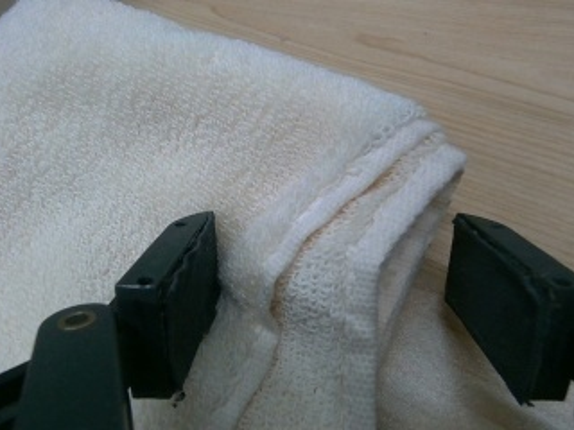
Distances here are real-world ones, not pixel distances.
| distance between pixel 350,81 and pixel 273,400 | 7 cm |
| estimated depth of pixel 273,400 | 7 cm |
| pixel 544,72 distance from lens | 14 cm |
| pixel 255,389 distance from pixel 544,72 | 15 cm |
